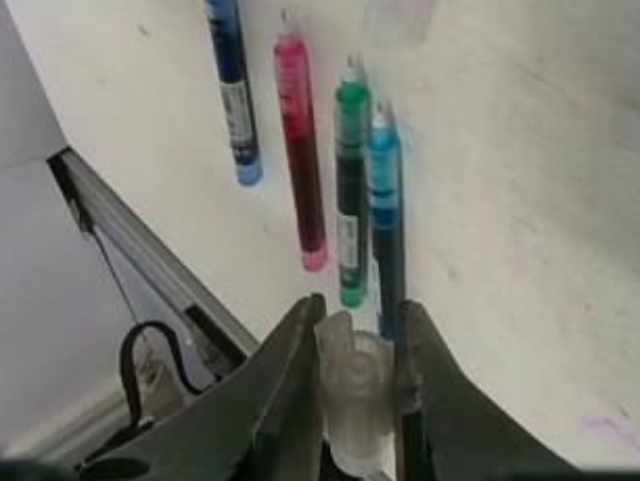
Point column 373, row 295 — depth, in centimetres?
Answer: about 31 cm
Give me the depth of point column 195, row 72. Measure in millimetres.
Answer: about 349 mm
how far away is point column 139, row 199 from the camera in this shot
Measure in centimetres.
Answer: about 58 cm
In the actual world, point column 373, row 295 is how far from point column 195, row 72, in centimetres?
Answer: about 12 cm
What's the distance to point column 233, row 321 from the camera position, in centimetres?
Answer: about 55 cm
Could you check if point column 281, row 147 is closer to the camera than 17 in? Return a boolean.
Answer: true
